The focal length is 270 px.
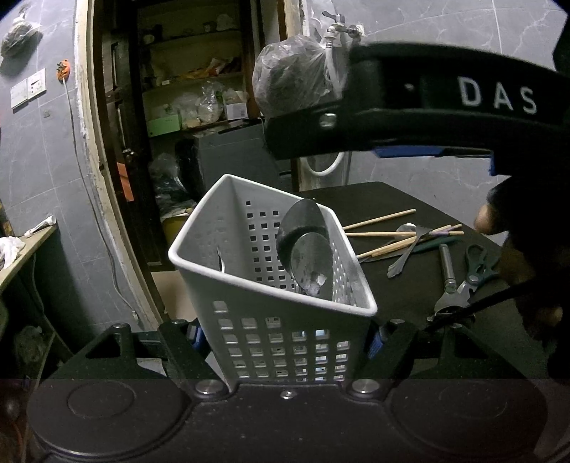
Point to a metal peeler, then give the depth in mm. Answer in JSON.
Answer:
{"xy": [447, 264], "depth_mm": 339}

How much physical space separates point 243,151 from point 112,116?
90.3 centimetres

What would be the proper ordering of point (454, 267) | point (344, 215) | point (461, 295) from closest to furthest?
point (461, 295), point (454, 267), point (344, 215)

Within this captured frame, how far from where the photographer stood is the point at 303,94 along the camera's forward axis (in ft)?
2.187

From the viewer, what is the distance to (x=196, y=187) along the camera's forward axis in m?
1.610

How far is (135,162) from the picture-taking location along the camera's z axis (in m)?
1.369

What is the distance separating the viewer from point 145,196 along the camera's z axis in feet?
4.895

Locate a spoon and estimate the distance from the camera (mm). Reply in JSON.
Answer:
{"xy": [406, 227], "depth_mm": 440}

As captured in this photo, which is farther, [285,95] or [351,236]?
[285,95]

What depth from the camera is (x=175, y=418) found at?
48mm

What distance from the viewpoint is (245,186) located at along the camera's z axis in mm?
183

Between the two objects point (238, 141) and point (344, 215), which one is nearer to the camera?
point (344, 215)

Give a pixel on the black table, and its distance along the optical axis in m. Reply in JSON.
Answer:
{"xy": [420, 285], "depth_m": 0.327}

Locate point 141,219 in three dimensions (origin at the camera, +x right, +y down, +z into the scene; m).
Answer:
(-0.950, -0.174, 1.539)

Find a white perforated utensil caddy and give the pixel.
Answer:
(249, 271)

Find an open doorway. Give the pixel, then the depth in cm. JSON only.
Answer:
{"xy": [160, 142], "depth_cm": 173.8}

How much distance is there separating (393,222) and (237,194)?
400mm

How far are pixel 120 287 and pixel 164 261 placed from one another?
0.843 m

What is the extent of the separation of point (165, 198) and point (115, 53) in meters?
1.042

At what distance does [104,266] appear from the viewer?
825 mm

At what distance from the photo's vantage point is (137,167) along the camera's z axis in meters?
1.389

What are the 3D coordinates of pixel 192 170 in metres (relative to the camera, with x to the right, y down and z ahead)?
(-0.641, -0.514, 1.657)
